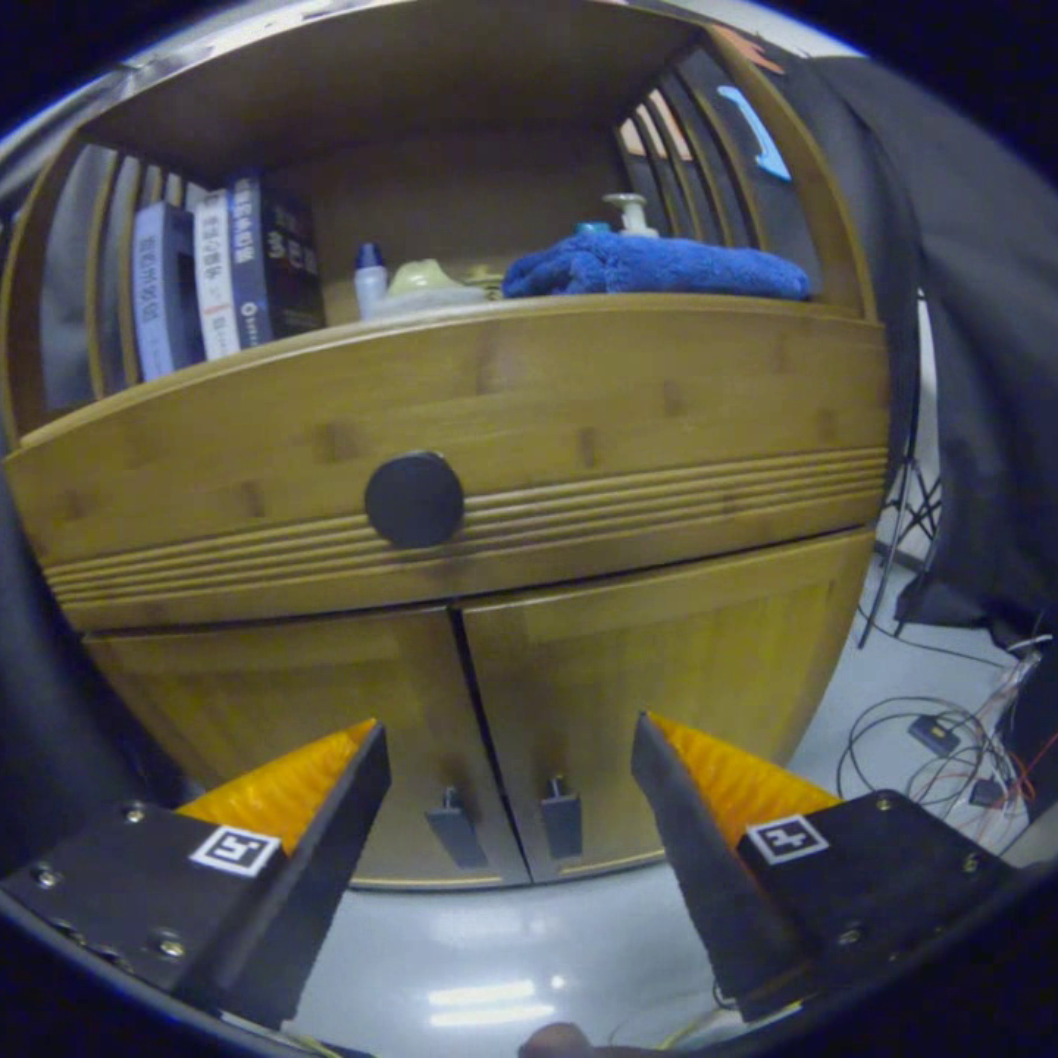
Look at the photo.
Not the length, the width: how wide is the round dark knob, in cm? Number only.
Answer: 4.1
Which one is closer up, the small bottle or the round dark knob?
Answer: round dark knob
How far back from the lens is the countertop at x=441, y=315, in cm? Number only.
Answer: 17.9
How far is the folded blue towel from where the picture was taken, in cm? Number only.
Answer: 21.1
